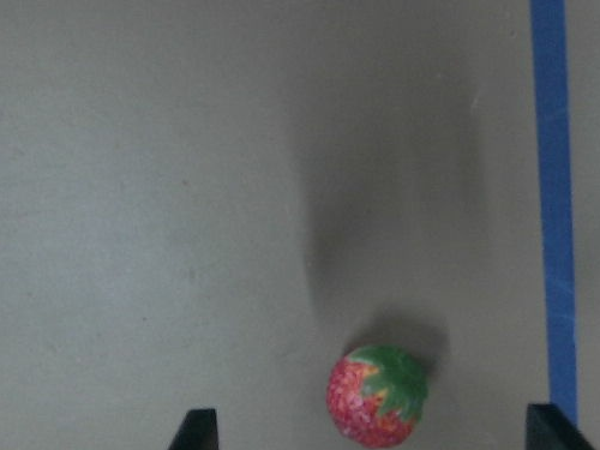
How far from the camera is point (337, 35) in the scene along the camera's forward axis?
0.16m

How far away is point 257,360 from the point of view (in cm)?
19.2

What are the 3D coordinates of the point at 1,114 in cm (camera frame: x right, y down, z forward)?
(-9.0, -3.3, 17.2)

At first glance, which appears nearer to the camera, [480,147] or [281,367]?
[480,147]

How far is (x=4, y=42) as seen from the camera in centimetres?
16.5

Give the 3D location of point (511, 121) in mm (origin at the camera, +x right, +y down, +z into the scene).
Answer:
(64, -31, 166)

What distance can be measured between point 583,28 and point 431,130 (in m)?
0.05

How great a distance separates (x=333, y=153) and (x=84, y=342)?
0.11 metres

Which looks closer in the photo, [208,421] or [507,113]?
[208,421]

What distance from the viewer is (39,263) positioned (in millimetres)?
185

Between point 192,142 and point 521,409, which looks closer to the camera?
point 192,142

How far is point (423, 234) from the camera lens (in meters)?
0.18

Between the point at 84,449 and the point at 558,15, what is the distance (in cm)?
21.3

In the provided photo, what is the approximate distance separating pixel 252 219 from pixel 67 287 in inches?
2.59

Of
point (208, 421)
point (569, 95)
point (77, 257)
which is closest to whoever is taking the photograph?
point (208, 421)

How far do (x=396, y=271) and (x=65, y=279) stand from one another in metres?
0.11

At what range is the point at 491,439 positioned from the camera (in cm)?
19.8

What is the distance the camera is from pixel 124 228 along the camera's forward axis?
180mm

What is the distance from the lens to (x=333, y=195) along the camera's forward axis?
17.4 centimetres

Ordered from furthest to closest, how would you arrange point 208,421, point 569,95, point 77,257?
1. point 77,257
2. point 569,95
3. point 208,421

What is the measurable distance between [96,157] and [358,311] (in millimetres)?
96

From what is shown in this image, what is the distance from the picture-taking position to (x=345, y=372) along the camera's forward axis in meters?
0.18

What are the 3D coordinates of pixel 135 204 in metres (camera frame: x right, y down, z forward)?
(-0.052, -0.006, 0.178)
